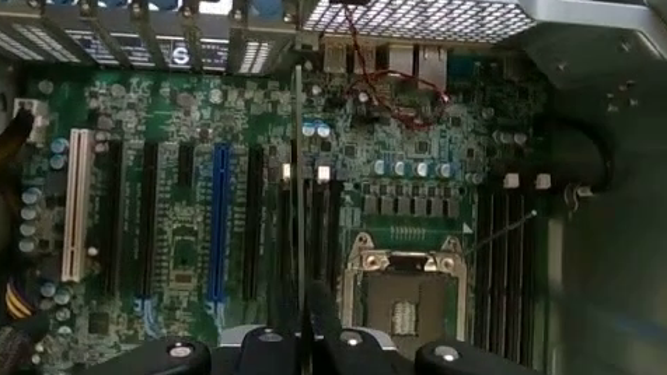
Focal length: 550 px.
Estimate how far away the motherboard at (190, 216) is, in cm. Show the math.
Real size ≈ 27.5 cm
Opposite edges: (20, 224), (476, 205)
Size in the image = √((476 − 20)² + (224 − 205)²) = 456 px
Depth = focal length × real size ÷ size in the image = 550 × 27.5 ÷ 456 = 33.2 cm
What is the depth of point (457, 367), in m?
0.097
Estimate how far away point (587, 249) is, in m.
0.316
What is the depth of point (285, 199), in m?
0.335
